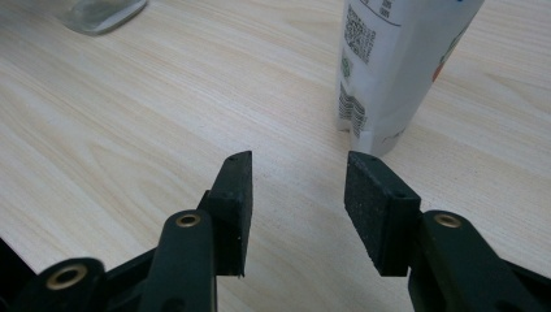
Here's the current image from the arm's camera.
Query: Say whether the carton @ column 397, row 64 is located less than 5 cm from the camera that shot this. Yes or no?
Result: No.
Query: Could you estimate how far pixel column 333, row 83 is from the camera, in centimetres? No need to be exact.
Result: 20 cm.
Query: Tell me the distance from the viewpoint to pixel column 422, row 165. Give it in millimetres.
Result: 164 mm.
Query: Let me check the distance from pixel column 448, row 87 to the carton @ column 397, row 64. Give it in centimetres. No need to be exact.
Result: 12 cm.
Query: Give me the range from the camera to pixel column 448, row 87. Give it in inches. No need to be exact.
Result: 8 in.
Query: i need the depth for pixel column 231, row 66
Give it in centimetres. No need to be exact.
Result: 21 cm.
